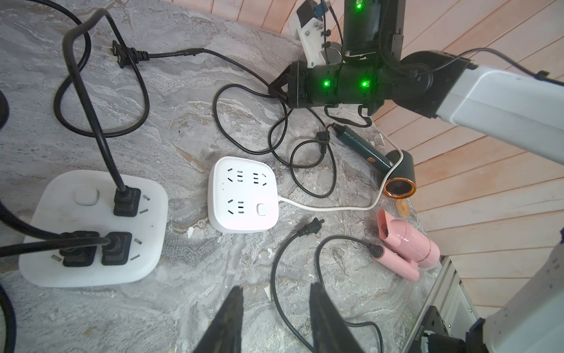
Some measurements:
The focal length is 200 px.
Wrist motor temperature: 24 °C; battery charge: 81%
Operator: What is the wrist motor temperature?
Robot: 24 °C
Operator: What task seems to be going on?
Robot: Handling plugs and power strips
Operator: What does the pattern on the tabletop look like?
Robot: It has a grey, marble-like pattern with streaky veins.
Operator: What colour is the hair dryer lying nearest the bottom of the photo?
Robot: Pink
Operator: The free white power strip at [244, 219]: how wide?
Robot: 3.9 inches
